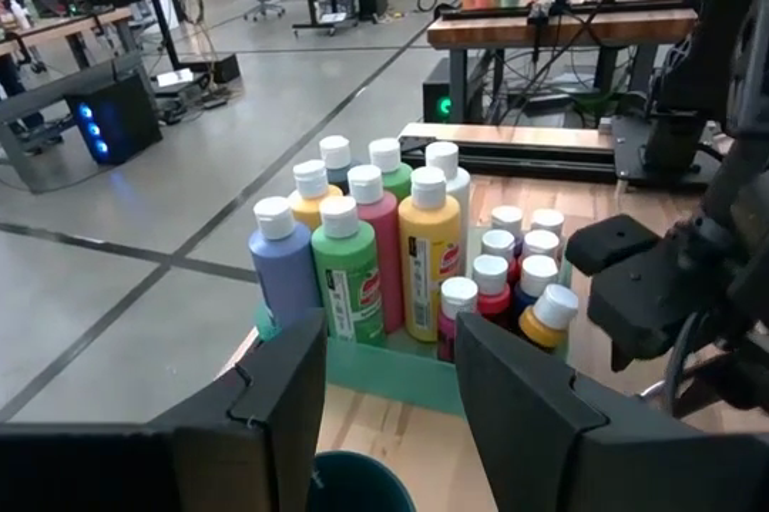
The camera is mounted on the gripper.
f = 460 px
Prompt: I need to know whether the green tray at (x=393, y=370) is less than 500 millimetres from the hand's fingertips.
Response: yes

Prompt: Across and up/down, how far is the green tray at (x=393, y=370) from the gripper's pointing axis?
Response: right: 21 millimetres; down: 149 millimetres

